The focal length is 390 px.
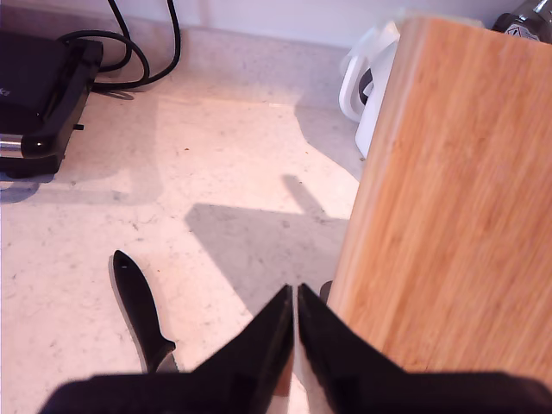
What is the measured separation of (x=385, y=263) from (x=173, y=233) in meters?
0.235

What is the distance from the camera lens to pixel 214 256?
397mm

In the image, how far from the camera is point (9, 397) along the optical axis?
27.0 centimetres

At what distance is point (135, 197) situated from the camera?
435 millimetres

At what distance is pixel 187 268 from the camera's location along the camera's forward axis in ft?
1.243

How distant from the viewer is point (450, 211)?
253mm

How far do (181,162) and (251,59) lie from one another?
221 mm

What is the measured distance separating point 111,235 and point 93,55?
247 millimetres

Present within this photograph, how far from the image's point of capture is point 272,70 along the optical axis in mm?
624

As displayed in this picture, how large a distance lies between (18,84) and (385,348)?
42.3cm

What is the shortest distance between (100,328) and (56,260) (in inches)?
3.39

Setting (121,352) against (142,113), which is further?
(142,113)

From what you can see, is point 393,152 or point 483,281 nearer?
point 393,152

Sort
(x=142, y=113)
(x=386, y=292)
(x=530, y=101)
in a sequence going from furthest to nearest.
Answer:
(x=142, y=113) → (x=386, y=292) → (x=530, y=101)

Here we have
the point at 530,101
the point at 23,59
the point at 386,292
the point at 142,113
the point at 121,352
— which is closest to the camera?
the point at 530,101

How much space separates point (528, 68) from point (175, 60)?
0.485 metres

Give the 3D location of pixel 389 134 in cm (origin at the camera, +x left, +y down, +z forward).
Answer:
(-6.1, -4.8, 23.0)

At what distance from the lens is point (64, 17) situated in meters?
0.520

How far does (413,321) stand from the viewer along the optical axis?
29.0 centimetres

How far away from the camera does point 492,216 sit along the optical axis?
0.260 metres

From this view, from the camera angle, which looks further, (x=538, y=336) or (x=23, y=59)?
(x=23, y=59)

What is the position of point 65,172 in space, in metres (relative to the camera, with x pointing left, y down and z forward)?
(0.248, -0.047, 0.440)

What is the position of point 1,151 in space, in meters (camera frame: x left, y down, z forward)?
(0.227, -0.051, 0.312)
